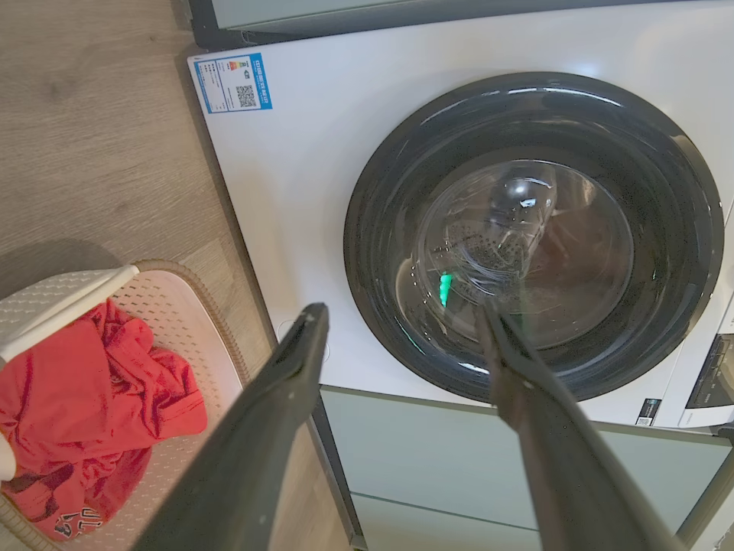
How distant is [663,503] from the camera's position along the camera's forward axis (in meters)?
0.670

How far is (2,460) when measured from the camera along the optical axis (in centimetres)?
34.1

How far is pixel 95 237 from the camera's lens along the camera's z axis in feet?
1.537

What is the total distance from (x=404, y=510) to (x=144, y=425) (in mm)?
805

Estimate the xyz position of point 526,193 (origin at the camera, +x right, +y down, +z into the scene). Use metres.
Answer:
(0.204, -0.105, 0.459)

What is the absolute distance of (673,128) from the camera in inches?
13.03

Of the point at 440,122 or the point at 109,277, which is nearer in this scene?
the point at 109,277

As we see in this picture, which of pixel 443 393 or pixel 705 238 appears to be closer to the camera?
pixel 705 238

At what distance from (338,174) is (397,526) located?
1.033 metres

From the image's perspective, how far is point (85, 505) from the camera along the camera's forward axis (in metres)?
0.415

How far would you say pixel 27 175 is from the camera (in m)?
0.402

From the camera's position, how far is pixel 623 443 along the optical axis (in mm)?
623

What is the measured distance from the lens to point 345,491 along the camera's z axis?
1.067 m

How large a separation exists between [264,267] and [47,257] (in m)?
0.300

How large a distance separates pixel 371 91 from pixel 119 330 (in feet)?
1.282

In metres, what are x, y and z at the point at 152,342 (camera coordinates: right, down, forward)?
(-0.249, 0.078, 0.470)

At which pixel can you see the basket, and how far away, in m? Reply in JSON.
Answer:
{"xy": [2, 306], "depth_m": 0.352}

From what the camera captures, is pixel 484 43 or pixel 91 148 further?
pixel 91 148
